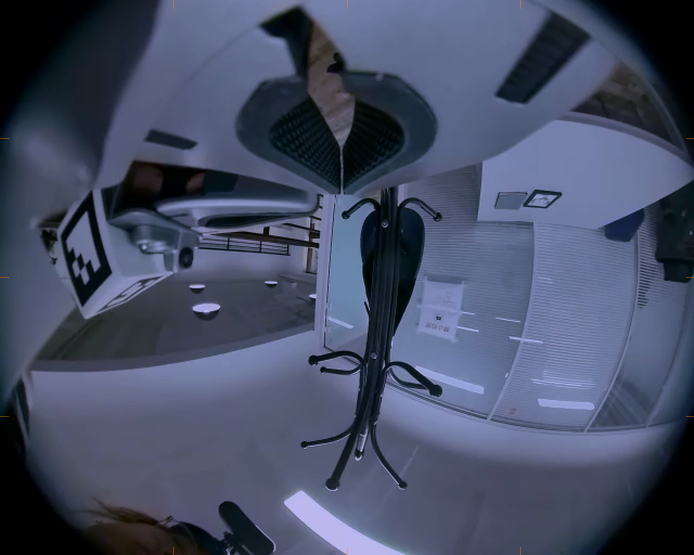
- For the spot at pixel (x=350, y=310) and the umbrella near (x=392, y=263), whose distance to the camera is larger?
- The spot at pixel (x=350, y=310).
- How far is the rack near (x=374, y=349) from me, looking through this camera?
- 30 cm.
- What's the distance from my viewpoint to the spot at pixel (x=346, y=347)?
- 210 cm.
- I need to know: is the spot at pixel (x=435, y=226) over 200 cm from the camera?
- No.
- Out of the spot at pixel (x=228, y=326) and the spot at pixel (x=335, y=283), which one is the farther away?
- The spot at pixel (x=228, y=326).
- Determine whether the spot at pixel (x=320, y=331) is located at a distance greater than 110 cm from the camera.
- Yes.
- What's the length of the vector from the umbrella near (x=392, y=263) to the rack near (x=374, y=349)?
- 17 cm.
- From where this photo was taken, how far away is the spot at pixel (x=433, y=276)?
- 129 cm.
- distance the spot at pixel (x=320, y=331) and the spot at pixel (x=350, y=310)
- 53 cm.
